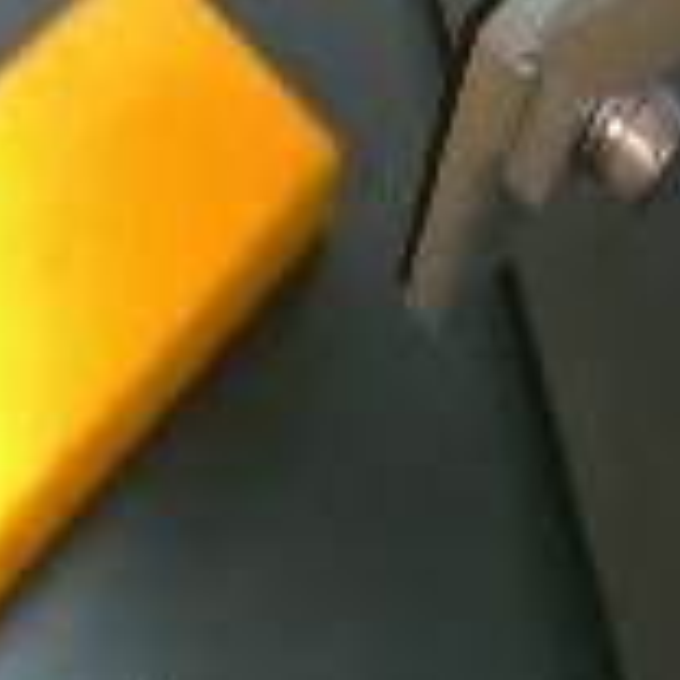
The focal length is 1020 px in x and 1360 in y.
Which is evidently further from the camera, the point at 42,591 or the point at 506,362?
the point at 506,362

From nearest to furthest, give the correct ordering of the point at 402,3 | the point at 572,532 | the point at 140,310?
the point at 140,310, the point at 572,532, the point at 402,3

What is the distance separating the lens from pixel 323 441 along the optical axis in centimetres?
18.8

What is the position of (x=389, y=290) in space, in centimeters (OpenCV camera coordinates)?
(0.9, -0.7, 20.1)

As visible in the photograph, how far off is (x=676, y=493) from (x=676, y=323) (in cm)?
2.0

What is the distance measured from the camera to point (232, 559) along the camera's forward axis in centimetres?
17.7

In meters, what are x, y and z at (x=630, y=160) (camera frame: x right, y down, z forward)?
(0.032, -0.015, 0.120)

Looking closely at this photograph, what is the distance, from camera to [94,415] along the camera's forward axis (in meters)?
0.161

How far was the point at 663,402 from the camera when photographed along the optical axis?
0.176 metres

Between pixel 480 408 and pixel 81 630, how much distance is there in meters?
0.078

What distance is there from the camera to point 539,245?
0.635 feet

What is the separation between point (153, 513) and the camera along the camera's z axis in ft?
0.583

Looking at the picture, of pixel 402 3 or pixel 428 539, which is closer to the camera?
pixel 428 539

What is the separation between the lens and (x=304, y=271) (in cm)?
19.9

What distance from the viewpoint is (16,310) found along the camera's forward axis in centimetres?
16.4

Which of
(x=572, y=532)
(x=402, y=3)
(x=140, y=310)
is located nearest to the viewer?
(x=140, y=310)

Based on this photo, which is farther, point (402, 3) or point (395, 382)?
point (402, 3)

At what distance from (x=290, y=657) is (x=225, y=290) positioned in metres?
0.047

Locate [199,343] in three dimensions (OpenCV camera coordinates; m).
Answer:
(-0.024, 0.000, 0.177)

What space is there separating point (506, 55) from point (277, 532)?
8.6 centimetres

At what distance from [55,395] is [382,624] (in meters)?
0.062

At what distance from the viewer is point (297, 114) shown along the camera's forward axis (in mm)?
187

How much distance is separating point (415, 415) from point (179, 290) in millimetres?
49
